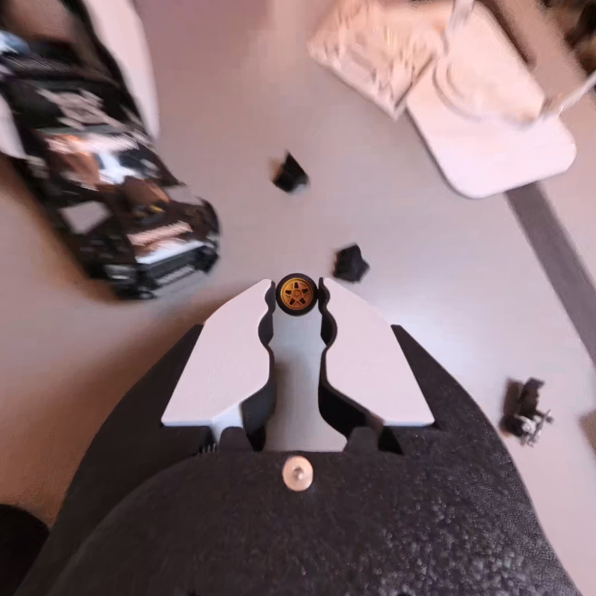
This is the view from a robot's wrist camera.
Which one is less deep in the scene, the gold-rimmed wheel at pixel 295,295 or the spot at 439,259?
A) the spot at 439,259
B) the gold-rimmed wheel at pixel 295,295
B
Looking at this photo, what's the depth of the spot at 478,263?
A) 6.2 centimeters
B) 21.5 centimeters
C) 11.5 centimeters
B
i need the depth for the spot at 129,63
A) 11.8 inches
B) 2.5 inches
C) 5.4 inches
C
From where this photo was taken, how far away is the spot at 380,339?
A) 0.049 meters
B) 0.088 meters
B
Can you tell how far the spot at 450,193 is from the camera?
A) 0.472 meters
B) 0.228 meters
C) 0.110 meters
B
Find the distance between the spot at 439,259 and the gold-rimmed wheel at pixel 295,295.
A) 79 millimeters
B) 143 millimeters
B
